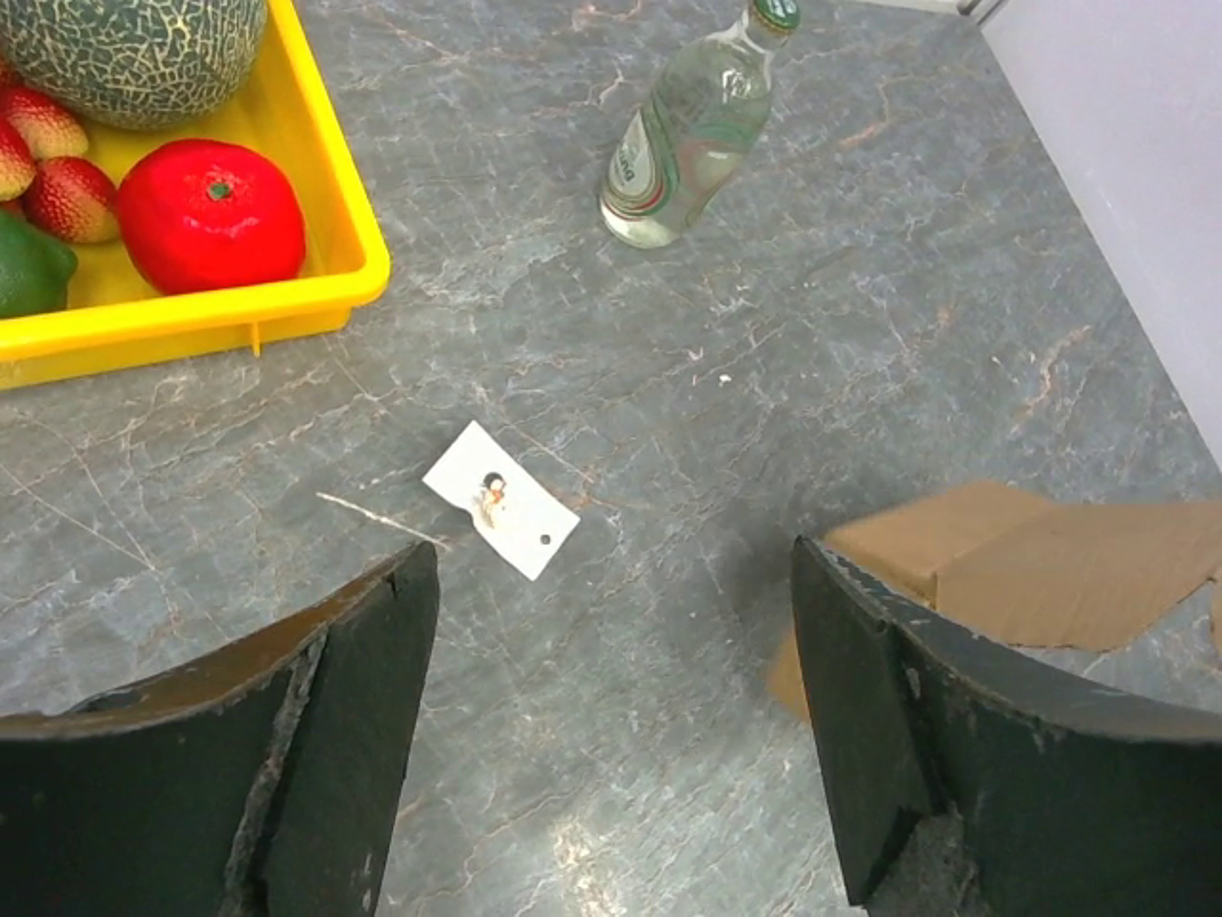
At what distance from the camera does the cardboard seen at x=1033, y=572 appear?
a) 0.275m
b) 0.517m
a
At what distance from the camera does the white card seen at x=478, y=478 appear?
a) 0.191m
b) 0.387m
b
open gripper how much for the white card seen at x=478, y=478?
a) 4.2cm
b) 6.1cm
a
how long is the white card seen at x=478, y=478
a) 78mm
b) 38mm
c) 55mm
a
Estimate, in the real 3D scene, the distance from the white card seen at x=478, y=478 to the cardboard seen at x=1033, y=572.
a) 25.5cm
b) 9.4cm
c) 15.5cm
a
